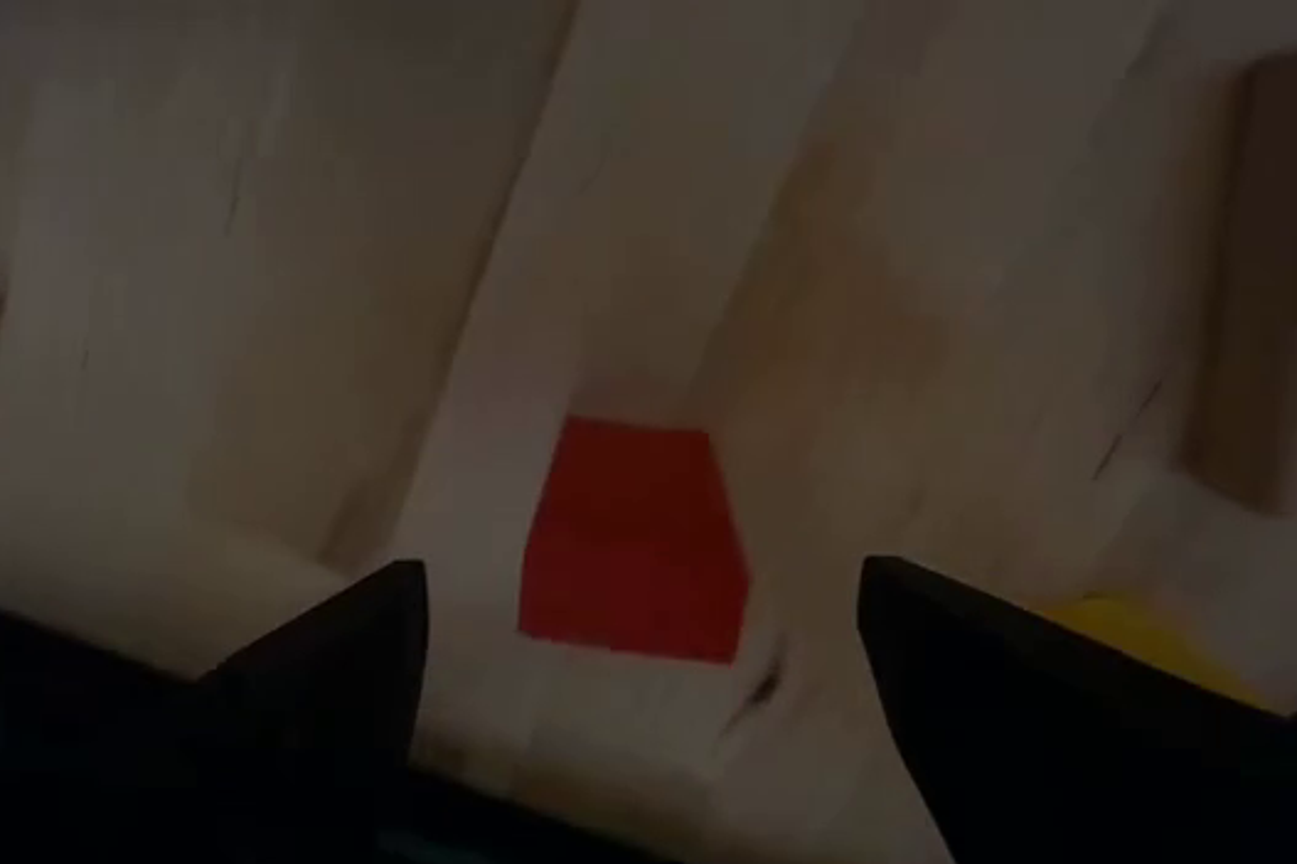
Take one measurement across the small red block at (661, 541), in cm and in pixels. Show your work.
True span ≈ 3.1 cm
Edges: (532, 525), (742, 552)
Apparent span = sqrt((742 - 532)^2 + (552 - 525)^2) = 212 px
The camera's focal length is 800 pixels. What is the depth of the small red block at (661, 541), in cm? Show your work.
Depth = focal length * true span / apparent span = 800 * 3.1 / 212 = 11.7 cm
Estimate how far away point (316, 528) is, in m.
0.18
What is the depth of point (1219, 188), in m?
0.14
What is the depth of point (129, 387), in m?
0.17
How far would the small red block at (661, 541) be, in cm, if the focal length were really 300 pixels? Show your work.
Depth = focal length * true span / apparent span = 300 * 3.1 / 212 = 4.4 cm
